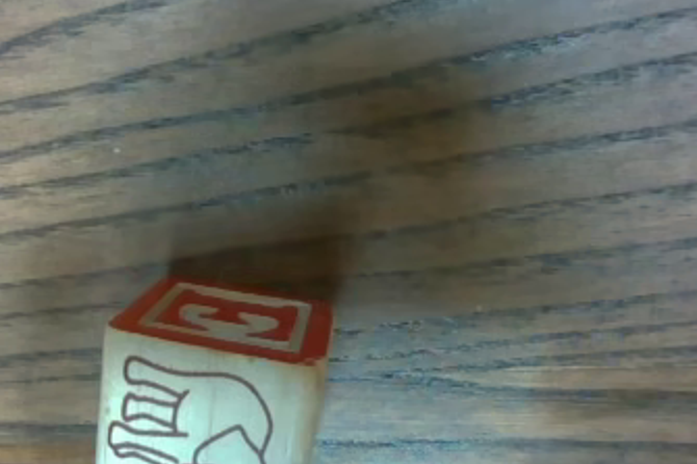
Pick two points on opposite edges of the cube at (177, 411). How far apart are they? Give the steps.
Physical size ≈ 2.9 cm
Edges: (101, 399), (315, 433)
Apparent size = √((315 − 101)² + (433 − 399)²) = 217 px
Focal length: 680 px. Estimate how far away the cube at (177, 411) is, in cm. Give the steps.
Depth = focal length × physical size ÷ apparent size = 680 × 2.9 ÷ 217 = 9.1 cm
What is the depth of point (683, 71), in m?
0.094
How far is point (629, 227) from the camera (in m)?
0.101
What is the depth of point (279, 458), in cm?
9.0
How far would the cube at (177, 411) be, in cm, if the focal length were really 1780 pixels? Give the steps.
Depth = focal length × physical size ÷ apparent size = 1780 × 2.9 ÷ 217 = 23.8 cm
